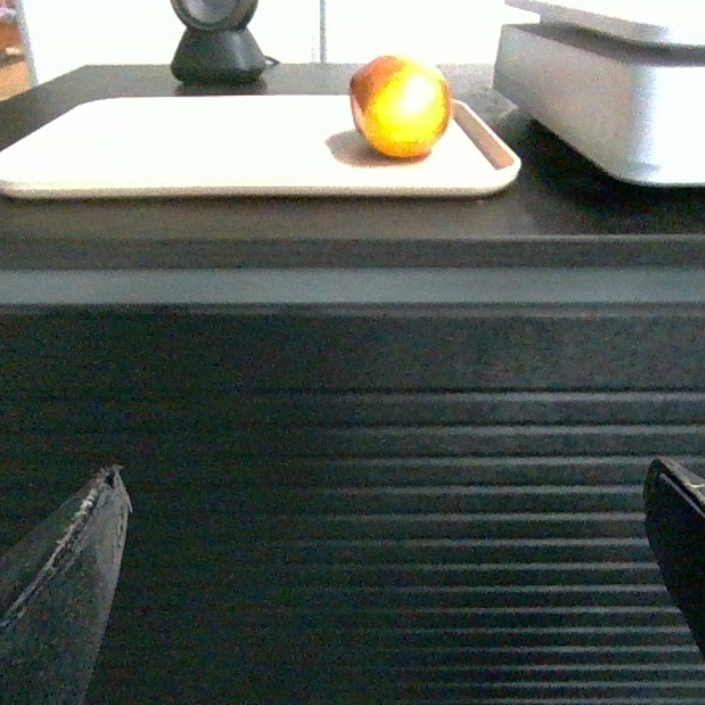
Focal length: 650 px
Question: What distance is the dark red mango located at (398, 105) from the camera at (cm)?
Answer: Approximately 38.2 centimeters.

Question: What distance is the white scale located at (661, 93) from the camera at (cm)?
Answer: Approximately 29.6 centimeters.

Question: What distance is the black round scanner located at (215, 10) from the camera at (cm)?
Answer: Approximately 65.9 centimeters.

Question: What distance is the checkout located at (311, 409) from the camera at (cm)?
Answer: Approximately 34.4 centimeters.

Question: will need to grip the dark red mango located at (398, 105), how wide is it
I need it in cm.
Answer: About 6.0 centimeters.

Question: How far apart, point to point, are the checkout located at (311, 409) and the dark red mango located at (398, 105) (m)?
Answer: They're about 0.188 meters apart.

